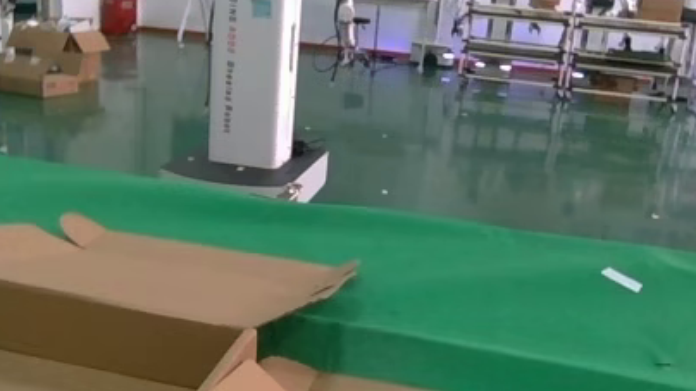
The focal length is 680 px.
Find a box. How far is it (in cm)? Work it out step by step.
Location: (655, 7)
Endpoints: (638, 6), (681, 10)
Apparent size = √((681 - 638)² + (10 - 6)²) = 43 px
Actual size ≈ 34.0 cm
Depth = focal length · actual size / apparent size = 680 · 34.0 / 43 = 537.7 cm
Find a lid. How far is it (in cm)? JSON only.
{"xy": [216, 286], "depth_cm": 58.1}
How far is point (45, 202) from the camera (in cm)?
77.1
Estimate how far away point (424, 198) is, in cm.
325.6
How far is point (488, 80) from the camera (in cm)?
620.4
